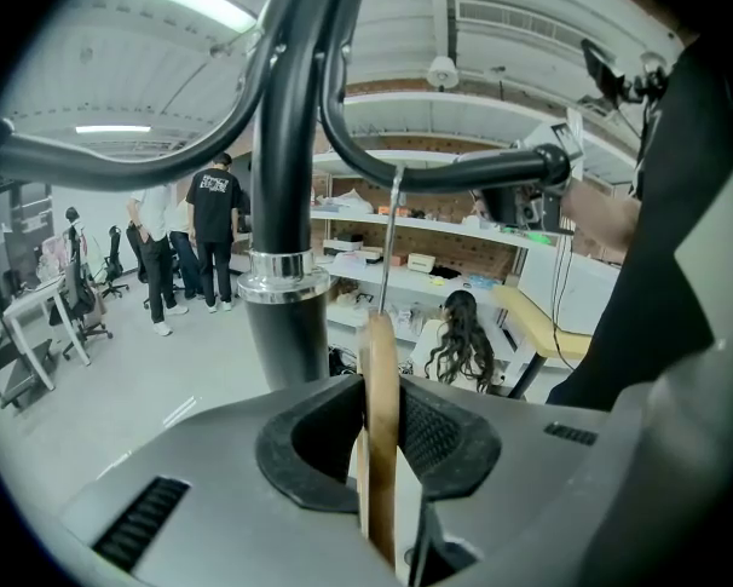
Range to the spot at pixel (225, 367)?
1.13 metres
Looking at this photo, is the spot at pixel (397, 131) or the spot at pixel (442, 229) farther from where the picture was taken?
The spot at pixel (397, 131)
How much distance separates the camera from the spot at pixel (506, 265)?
1.51 metres
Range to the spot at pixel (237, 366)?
1.17 metres
